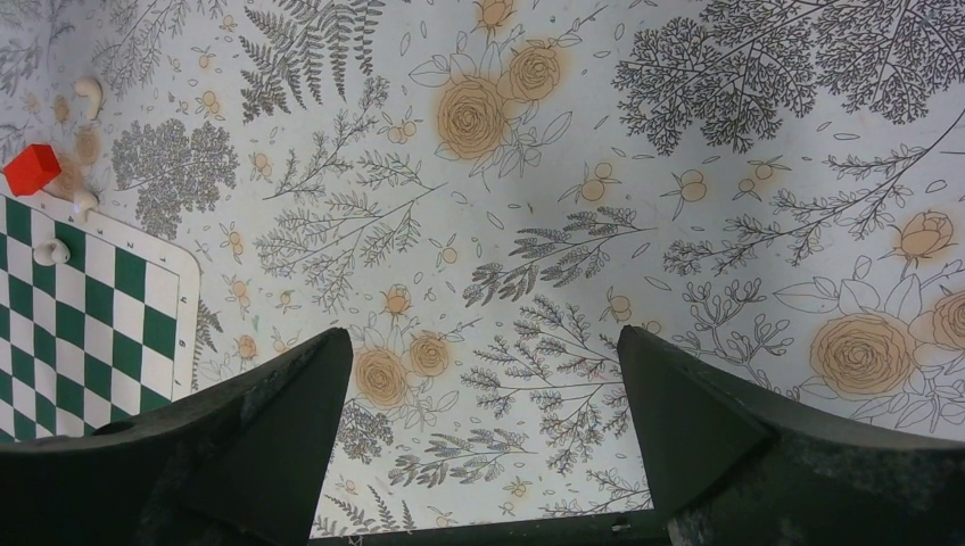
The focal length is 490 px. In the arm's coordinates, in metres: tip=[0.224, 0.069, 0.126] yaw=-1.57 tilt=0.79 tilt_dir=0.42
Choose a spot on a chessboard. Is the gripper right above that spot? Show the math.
Chessboard: at (98, 312)
Where the gripper would land: (576, 275)
Error right in the image ≈ -0.412 m
Error up in the image ≈ -0.055 m
Image right, in the arm's axes = (cos(yaw), sin(yaw)) = (cos(-1.57), sin(-1.57)) = (0.001, -1.000)
Image up, in the arm's axes = (-sin(yaw), cos(yaw)) = (1.000, 0.001)
Move = error right × image right + error up × image up = -0.412 × (0.001, -1.000) + (-0.055) × (1.000, 0.001) = (-0.055, 0.412) m
New position = tip + move = (0.224, 0.069) + (-0.055, 0.412) = (0.169, 0.481) m
Length of the move = √((-0.055)² + 0.412²) = 0.416 m
Lined up (within 0.02 m)? 0.416 ≥ 0.02, so no
